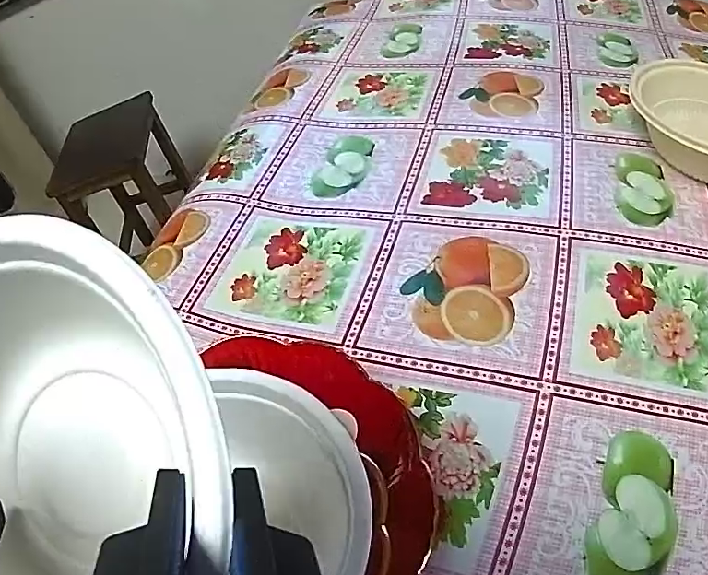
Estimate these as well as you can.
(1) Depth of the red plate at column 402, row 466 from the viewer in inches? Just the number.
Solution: 9
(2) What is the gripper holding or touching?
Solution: The rim of a white bowl.
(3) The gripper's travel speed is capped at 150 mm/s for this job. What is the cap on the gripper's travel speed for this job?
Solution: The gripper's travel speed is capped at 150 mm/s.
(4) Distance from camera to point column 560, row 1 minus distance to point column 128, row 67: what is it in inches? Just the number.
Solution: -40
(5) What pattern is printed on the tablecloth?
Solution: It has a grid of squares showing flowers, oranges and green apples.
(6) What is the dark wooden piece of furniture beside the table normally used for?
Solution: It is a stool, normally used for sitting on.
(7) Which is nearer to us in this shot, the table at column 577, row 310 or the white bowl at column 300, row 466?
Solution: white bowl
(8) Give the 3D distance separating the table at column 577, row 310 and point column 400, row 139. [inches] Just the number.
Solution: 9
